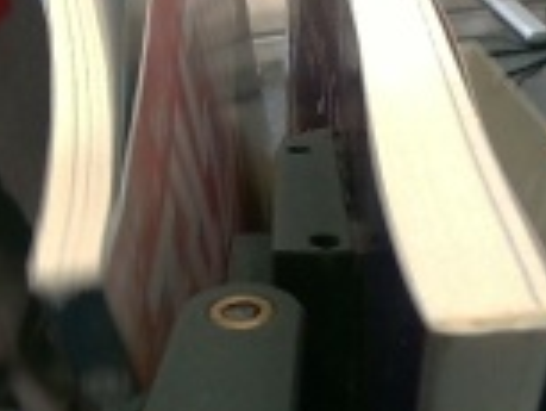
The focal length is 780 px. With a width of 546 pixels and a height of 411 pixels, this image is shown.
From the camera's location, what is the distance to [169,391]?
6.6 centimetres

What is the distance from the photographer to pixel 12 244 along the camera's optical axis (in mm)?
220

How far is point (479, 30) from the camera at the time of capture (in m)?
1.994

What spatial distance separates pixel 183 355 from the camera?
0.071 metres

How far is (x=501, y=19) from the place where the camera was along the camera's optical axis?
6.658 feet

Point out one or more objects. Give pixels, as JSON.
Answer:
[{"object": "thick dark-covered book", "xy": [408, 187]}]

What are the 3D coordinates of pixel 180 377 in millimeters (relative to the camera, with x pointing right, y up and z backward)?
(-8, -15, -68)

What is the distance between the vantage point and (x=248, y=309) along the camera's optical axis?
79mm

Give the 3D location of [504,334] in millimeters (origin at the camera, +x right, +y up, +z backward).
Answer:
(17, -10, -56)

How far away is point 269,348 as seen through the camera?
7.2 centimetres

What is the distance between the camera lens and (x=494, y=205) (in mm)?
65
